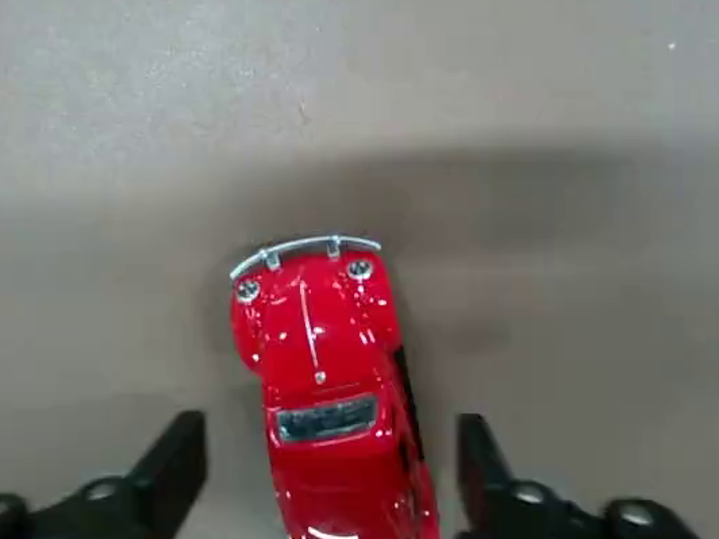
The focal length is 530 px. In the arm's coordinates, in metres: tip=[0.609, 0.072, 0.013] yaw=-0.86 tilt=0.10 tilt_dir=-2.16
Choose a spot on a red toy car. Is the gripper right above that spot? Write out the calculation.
Red toy car: pixel (333, 427)
Spot straight below the gripper: (334, 428)
Gap right in the image ≈ 0.000 m
Gap up in the image ≈ 0.014 m
Image right, in the arm's axes = (cos(yaw), sin(yaw)) = (cos(-0.86), sin(-0.86)) = (0.652, -0.758)
Image up, in the arm's axes = (-sin(yaw), cos(yaw)) = (0.758, 0.652)
Move = gap right × image right + gap up × image up = 0.000 × (0.652, -0.758) + 0.014 × (0.758, 0.652) = (0.011, 0.009) m
Goal = tip + move = (0.609, 0.072) + (0.011, 0.009) = (0.620, 0.081) m
Distance to move = √(0.011² + 0.009²) = 0.014 m
Lined up (within 0.02 m)? 0.014 < 0.02, so yes
